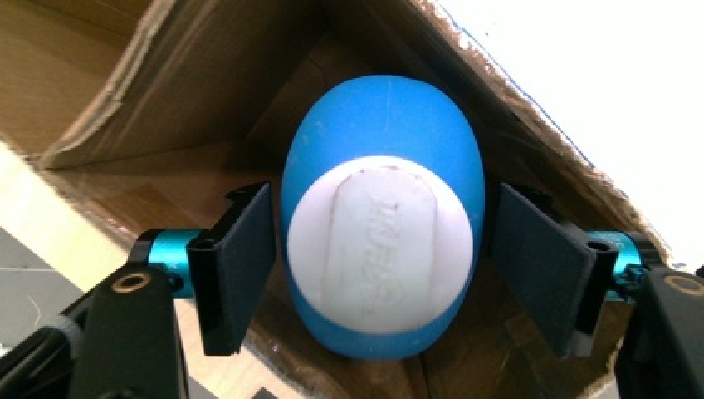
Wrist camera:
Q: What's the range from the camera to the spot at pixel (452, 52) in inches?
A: 3.4 inches
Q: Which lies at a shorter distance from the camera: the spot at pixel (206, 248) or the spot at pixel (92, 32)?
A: The spot at pixel (206, 248)
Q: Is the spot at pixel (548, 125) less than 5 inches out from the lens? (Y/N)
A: Y
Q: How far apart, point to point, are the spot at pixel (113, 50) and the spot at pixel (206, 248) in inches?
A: 7.1 inches
